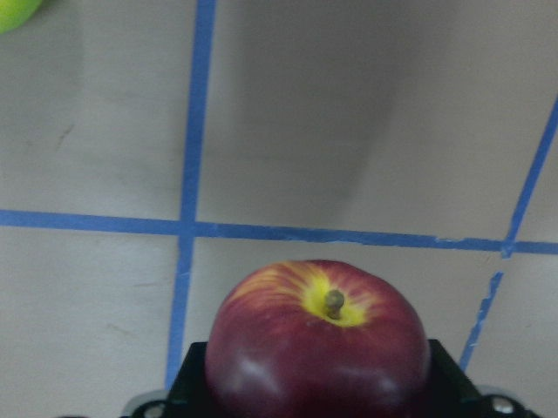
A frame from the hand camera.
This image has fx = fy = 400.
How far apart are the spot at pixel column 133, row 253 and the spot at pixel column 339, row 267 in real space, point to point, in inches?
Straight line: 5.9 in.
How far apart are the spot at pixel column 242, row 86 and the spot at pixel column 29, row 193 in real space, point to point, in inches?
Straight line: 5.3 in.
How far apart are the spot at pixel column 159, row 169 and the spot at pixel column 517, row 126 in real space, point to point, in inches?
Straight line: 9.4 in.
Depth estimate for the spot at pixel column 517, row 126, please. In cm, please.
I'd say 27.5 cm.
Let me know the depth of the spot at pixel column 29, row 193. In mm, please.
It's about 229 mm away.
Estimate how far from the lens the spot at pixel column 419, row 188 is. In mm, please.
It's roughly 277 mm from the lens.
